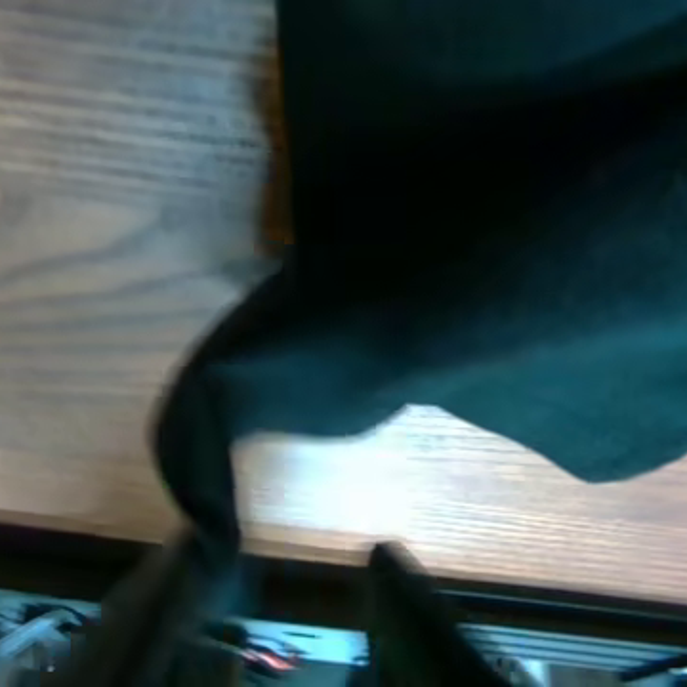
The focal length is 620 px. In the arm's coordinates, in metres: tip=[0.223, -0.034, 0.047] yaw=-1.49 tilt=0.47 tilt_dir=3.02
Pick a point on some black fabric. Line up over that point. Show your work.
Black fabric: at (586, 268)
Spot straight below the gripper: (308, 327)
Error right in the picture ≈ 0.046 m
Error up in the picture ≈ 0.021 m
Picture right, in the arm's axes = (cos(yaw), sin(yaw)) = (cos(-1.49), sin(-1.49)) = (0.081, -0.997)
Picture up, in the arm's axes = (-sin(yaw), cos(yaw)) = (0.997, 0.081)
Move = error right × picture right + error up × picture up = 0.046 × (0.081, -0.997) + 0.021 × (0.997, 0.081) = (0.025, -0.044) m
New position = tip + move = (0.223, -0.034) + (0.025, -0.044) = (0.248, -0.078) m
Distance to move = √(0.025² + (-0.044)²) = 0.051 m
Already lined up (within 0.02 m)? 0.051 ≥ 0.02, so no
